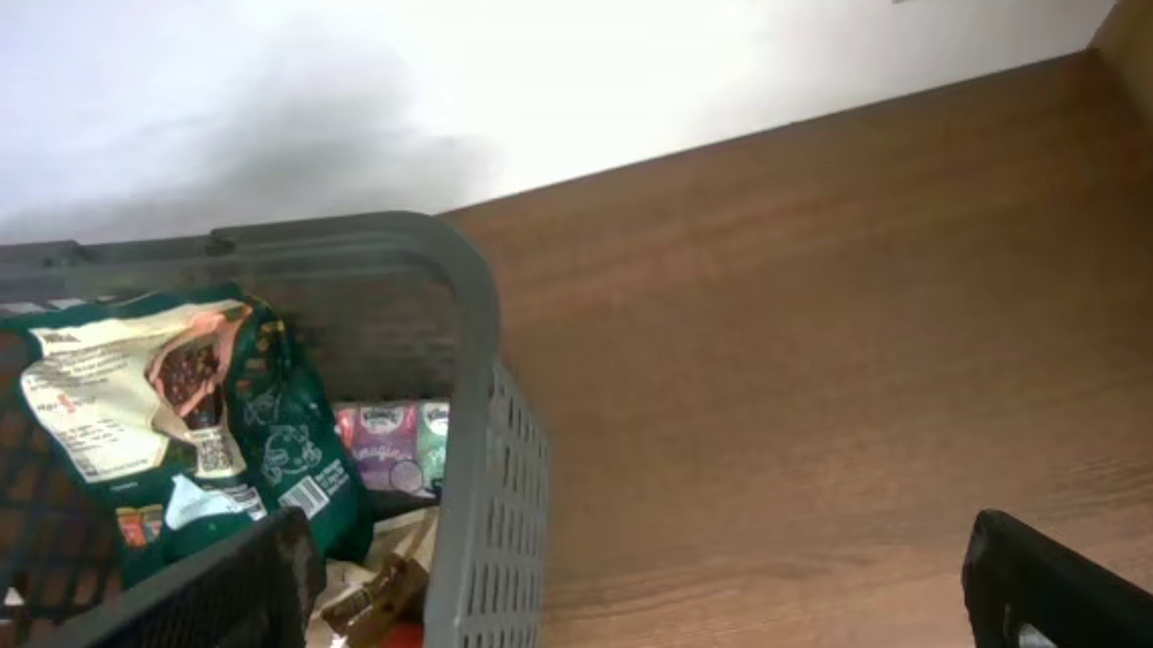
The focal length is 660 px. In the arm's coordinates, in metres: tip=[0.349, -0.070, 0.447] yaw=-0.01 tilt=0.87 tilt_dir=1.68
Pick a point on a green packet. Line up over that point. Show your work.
Green packet: at (169, 383)
Where the gripper would land: (726, 597)
Error right in the picture ~ -0.342 m
Error up in the picture ~ 0.119 m
Picture right, in the arm's axes = (cos(yaw), sin(yaw)) = (cos(-0.01), sin(-0.01)) = (1.000, -0.010)
Picture up, in the arm's axes = (-sin(yaw), cos(yaw)) = (0.010, 1.000)
Move = error right * picture right + error up * picture up = -0.342 * (1.000, -0.010) + 0.119 * (0.010, 1.000) = (-0.341, 0.122) m
New position = tip + move = (0.349, -0.070) + (-0.341, 0.122) = (0.008, 0.052) m
Length of the move = sqrt((-0.341)**2 + 0.122**2) = 0.362 m
Lined up before the move (within 0.02 m)? 0.362 >= 0.02, so no
